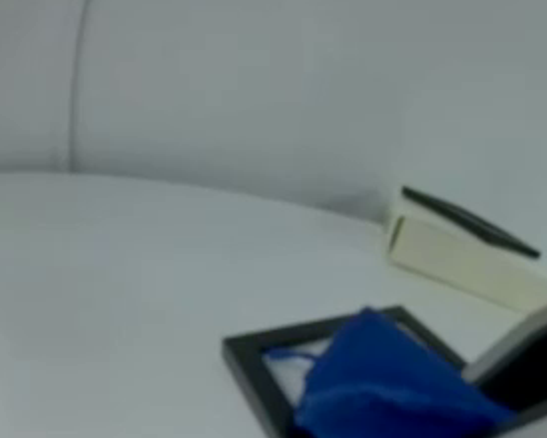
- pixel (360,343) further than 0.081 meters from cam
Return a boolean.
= true
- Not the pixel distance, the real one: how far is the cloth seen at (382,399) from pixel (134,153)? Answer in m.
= 0.577
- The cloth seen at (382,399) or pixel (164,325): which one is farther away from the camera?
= pixel (164,325)
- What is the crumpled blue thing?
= A piece of cloth
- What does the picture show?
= A white surface holding a blue cloth on a dark frame, with a pale box and a dark, thin object on it nearby.
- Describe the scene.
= A blue cloth lies over a dark square frame on a white surface. Behind it to the right is a cream-coloured box with a dark, thin object on top. The background is a plain pale grey wall or panel, and part of a gripper shows at the right edge.
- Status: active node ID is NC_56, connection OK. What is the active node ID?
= The active node ID is NC_56.
